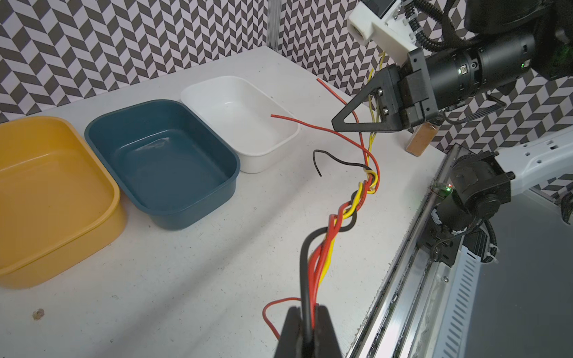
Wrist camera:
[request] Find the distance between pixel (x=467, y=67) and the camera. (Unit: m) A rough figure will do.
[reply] Maybe 0.22 meters.
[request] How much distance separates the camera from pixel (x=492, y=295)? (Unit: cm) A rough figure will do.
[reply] Its depth is about 39 centimeters.
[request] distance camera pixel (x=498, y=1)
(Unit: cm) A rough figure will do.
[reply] That's 19 centimeters.
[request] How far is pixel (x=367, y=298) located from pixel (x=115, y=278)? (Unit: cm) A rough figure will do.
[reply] Just about 38 centimeters.
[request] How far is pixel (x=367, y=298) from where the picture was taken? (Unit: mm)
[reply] 364 millimeters, roughly.
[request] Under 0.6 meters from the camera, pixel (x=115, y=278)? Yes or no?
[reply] Yes
